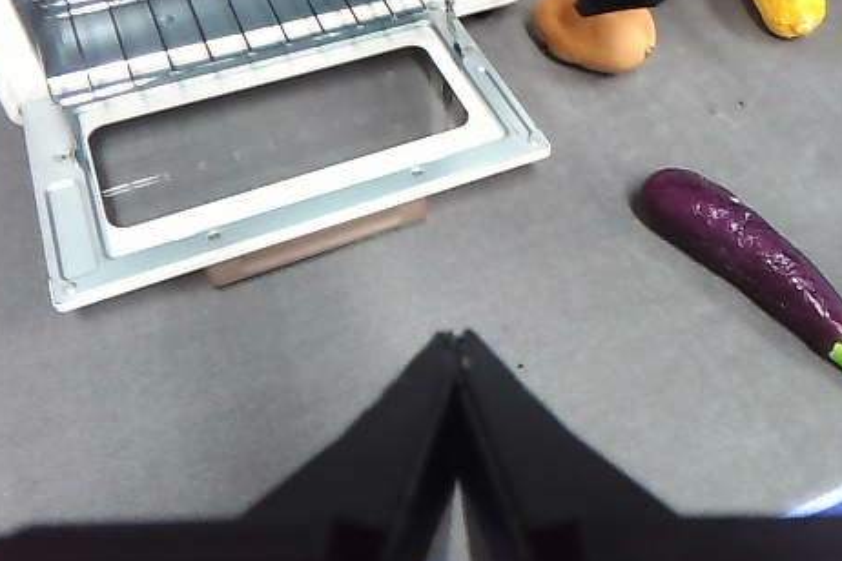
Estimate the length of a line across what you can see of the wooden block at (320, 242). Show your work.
True size ≈ 13.7 cm
Endpoints: (210, 278), (425, 209)
Apparent size = √((425 - 210)² + (278 - 209)²) = 226 px
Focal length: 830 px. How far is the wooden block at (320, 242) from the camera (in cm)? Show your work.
Depth = focal length × true size / apparent size = 830 × 13.7 / 226 = 50.3 cm
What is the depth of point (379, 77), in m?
0.604
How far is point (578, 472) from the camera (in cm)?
8.6
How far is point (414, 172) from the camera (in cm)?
49.0
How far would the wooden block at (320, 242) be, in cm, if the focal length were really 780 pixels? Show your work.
Depth = focal length × true size / apparent size = 780 × 13.7 / 226 = 47.3 cm
